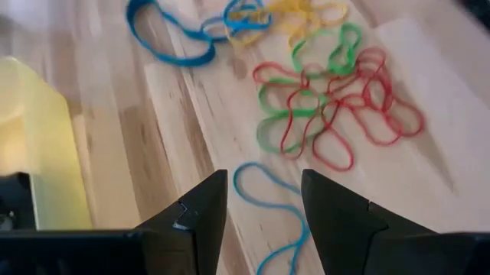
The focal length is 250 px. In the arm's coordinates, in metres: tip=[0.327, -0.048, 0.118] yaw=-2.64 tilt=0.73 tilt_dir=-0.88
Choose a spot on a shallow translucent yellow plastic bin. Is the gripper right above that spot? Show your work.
Shallow translucent yellow plastic bin: at (38, 149)
Where the gripper would land: (281, 209)
Error right in the image ≈ -0.222 m
Error up in the image ≈ 0.052 m
Image right, in the arm's axes = (cos(yaw), sin(yaw)) = (cos(-2.64), sin(-2.64)) = (-0.877, -0.481)
Image up, in the arm's axes = (-sin(yaw), cos(yaw)) = (0.481, -0.877)
Move = error right × image right + error up × image up = -0.222 × (-0.877, -0.481) + 0.052 × (0.481, -0.877) = (0.220, 0.061) m
Target = tip + move = (0.327, -0.048) + (0.220, 0.061) = (0.547, 0.013) m
Distance to move = √(0.220² + 0.061²) = 0.228 m
Lined up (within 0.02 m)? 0.228 ≥ 0.02, so no
